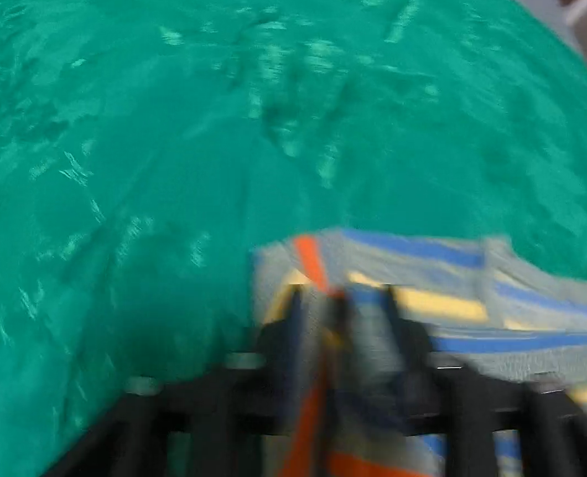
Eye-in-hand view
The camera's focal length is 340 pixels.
Input: ok so pixel (86,129) and pixel (461,203), which one is further away from the camera in this shot
Output: Pixel (461,203).
Input: ok so pixel (411,372) and the green bedspread at (123,89), which one is further away from the camera in this shot
Output: The green bedspread at (123,89).
Input: ok so the striped knit garment at (455,299) and pixel (366,456), which one is further away from the camera in this shot
Output: The striped knit garment at (455,299).
Input: ok so pixel (109,46) and pixel (285,19), which one is further away from the camera in this shot
Output: Pixel (285,19).
Input: How far back from the lens is pixel (498,114)? No need to be exact.
Output: 25 centimetres.
Input: how far the green bedspread at (123,89) from the striped knit garment at (455,299)
No need to be exact.
Output: 20 centimetres.
Input: how far is it pixel (366,456) to pixel (461,203)
No need to be exact.
Output: 15 centimetres.
